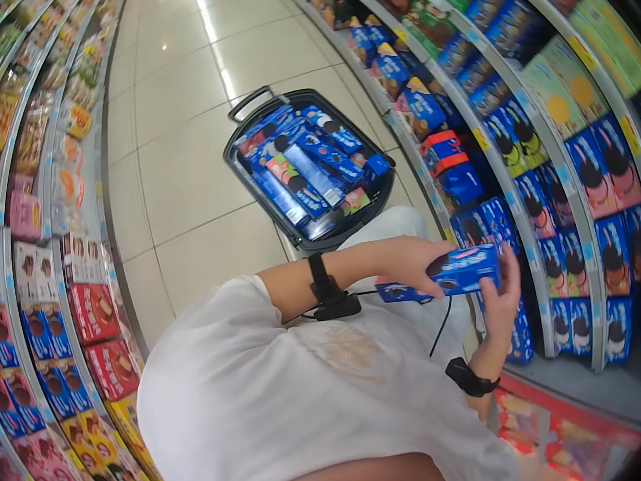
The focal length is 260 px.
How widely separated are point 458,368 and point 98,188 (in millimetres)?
1742

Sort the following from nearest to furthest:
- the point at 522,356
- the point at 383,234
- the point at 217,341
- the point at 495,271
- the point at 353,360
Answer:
the point at 217,341
the point at 353,360
the point at 495,271
the point at 383,234
the point at 522,356

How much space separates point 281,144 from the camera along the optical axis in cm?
73.0

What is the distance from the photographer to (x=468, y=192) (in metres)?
0.885

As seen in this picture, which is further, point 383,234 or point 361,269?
point 383,234

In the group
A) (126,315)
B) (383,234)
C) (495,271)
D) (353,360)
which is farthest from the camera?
(126,315)

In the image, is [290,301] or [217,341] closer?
[217,341]

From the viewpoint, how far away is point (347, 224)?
75.7cm

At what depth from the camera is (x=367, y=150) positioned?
0.764 meters

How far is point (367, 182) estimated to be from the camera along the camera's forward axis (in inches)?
30.39

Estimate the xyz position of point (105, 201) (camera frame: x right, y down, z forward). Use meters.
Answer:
(-1.252, -0.219, 1.137)

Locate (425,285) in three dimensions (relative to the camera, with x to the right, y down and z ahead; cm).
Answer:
(16.0, 6.8, 37.2)

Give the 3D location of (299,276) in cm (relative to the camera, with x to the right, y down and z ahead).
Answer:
(-3.1, 5.4, 39.3)

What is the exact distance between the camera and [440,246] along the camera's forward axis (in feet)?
1.236

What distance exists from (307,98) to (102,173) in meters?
1.333

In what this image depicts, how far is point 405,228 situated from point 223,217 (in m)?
0.919

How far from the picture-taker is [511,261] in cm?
31.1

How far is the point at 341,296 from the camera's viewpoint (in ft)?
1.281

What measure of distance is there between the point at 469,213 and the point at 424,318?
20.97 inches

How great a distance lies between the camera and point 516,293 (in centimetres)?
31.5

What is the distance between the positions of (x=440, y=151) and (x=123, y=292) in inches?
65.37

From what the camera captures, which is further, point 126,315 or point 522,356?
point 126,315

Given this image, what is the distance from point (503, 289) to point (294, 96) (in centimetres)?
79.3
